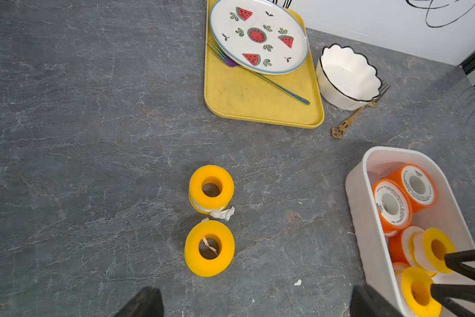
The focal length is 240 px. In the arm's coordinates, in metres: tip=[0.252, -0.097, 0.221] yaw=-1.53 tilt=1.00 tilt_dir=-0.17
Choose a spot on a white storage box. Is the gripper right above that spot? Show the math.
White storage box: pixel (365, 226)
Going straight down, the gripper lands at: (199, 298)
Error right in the picture ≈ 0.221 m
Error up in the picture ≈ 0.085 m
Picture right, in the arm's axes = (cos(yaw), sin(yaw)) = (cos(-1.53), sin(-1.53)) = (0.041, -0.999)
Picture up, in the arm's axes = (-sin(yaw), cos(yaw)) = (0.999, 0.041)
Move = error right × picture right + error up × picture up = 0.221 × (0.041, -0.999) + 0.085 × (0.999, 0.041) = (0.094, -0.217) m
New position = tip + move = (0.252, -0.097) + (0.094, -0.217) = (0.346, -0.314) m
Length of the move = √(0.094² + (-0.217)²) = 0.236 m
Lined up (within 0.02 m)? 0.236 ≥ 0.02, so no
